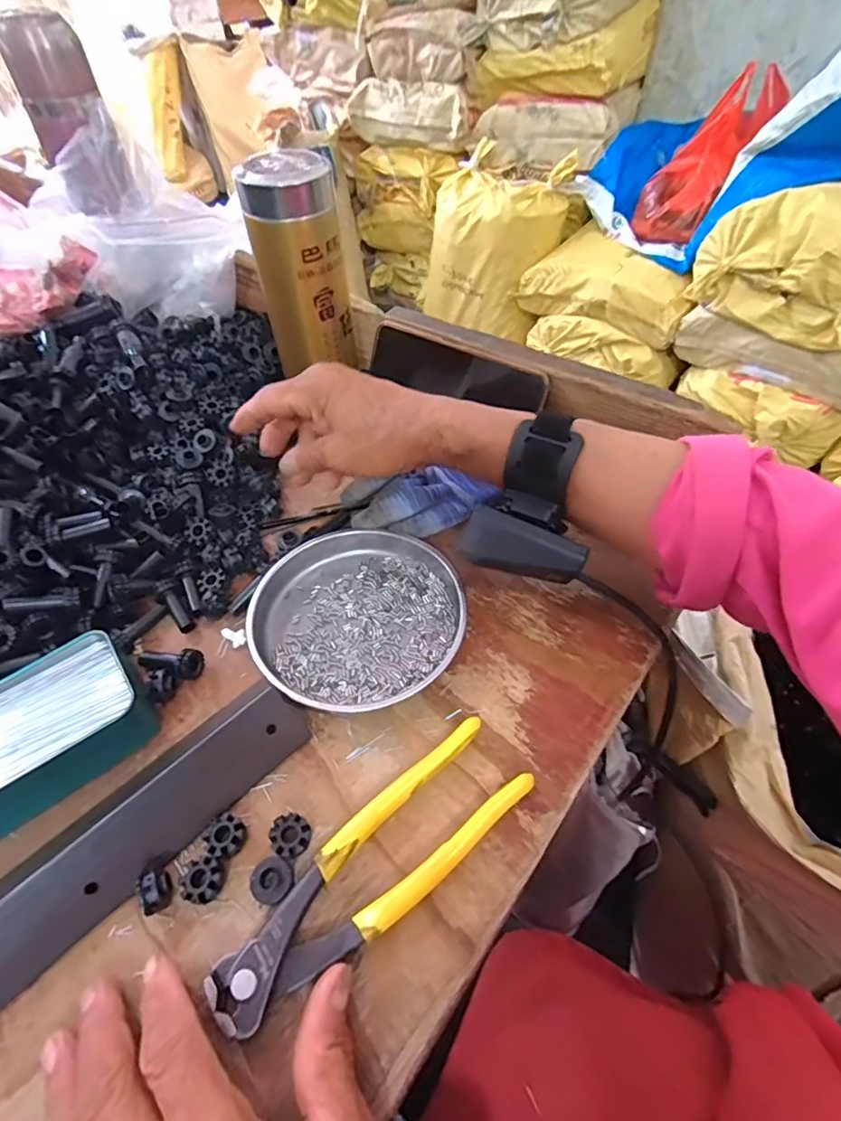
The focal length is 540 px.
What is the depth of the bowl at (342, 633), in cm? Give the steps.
Opposite edges: (245, 622), (466, 622)
Real size across the line of sight ~ 14.0 cm
Apparent size = 466 - 245 = 221 px
Distance = focal length * real size / apparent size = 540 * 14.0 / 221 = 34.2 cm
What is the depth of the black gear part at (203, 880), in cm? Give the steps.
Opposite edges: (205, 855), (205, 905)
Real size across the line of sight ~ 2.3 cm
Apparent size = 905 - 855 = 50 px
Distance = focal length * real size / apparent size = 540 * 2.3 / 50 = 24.8 cm
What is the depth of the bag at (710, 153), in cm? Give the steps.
Opposite edges: (773, 63), (645, 243)
Real size across the line of sight ~ 51.0 cm
Apparent size = sqrt((773 - 645)**2 + (243 - 63)**2) = 221 px
Distance = focal length * real size / apparent size = 540 * 51.0 / 221 = 124.6 cm
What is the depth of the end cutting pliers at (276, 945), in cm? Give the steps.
Opposite edges: (227, 1038), (524, 773)
Real size across the line of sight ~ 18.8 cm
Apparent size = sqrt((524 - 227)**2 + (1038 - 773)**2) = 398 px
Distance = focal length * real size / apparent size = 540 * 18.8 / 398 = 25.5 cm
